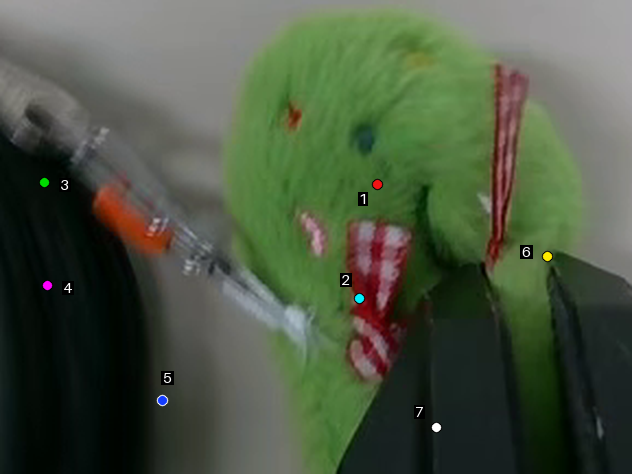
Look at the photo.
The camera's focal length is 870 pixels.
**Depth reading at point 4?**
118 mm

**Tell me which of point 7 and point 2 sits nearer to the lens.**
point 7

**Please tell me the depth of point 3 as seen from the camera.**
124 mm

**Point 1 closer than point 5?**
yes

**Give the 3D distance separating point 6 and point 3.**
71 mm

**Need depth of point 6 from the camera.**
93 mm

